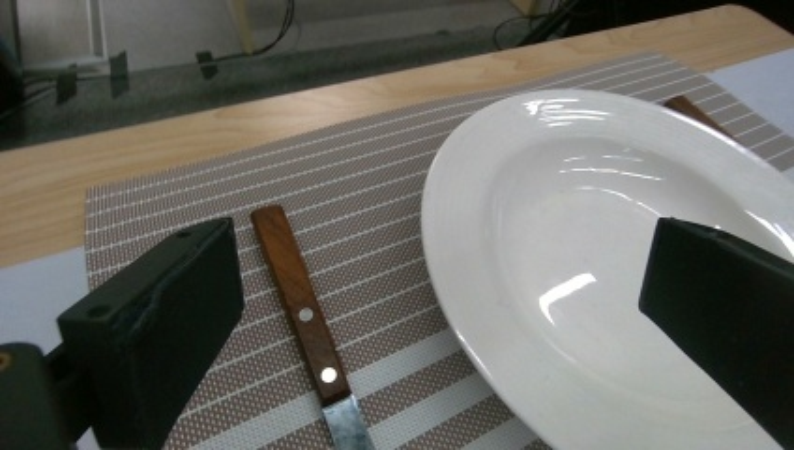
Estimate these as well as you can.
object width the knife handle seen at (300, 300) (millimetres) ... 13
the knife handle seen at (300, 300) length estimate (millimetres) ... 97
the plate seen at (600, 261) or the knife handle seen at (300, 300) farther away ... plate
